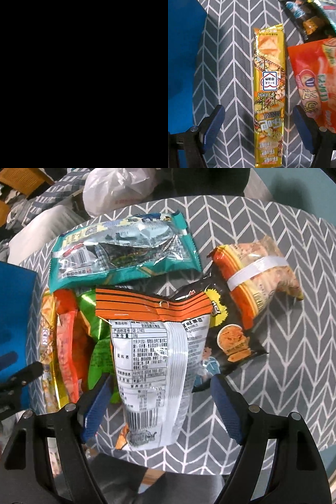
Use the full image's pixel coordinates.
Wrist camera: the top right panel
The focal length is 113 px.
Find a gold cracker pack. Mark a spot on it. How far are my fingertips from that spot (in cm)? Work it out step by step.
Where the fingertips would meet: pixel (257, 105), depth: about 13.1 cm
Gold cracker pack: pixel (270, 92), depth: about 13.3 cm
Ahead = object depth - fingertip depth = 13.3 - 13.1 = 0.2 cm
Right of the fingertips: about 1.5 cm
Down from the fingertips: about -1.6 cm
Straight-line distance = sqrt(ahead^2 + right^2 + down^2) = sqrt(0.2^2 + 1.5^2 + (-1.6)^2) = 2.2 cm
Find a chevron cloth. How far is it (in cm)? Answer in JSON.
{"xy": [230, 14], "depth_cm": 16.8}
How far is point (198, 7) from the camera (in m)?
0.134
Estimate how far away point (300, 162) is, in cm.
15.7
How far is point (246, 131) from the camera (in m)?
0.162
